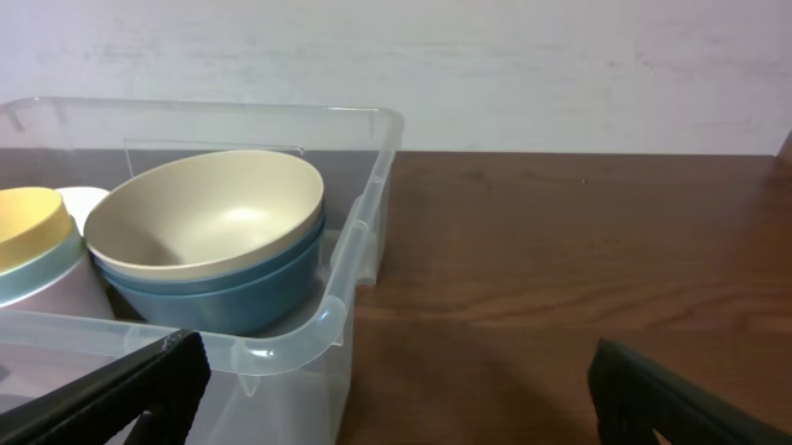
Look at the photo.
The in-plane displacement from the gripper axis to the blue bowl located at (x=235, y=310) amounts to 0.10 metres to the left and 0.09 metres down.
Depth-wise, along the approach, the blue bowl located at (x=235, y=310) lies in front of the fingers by 0.14 metres.
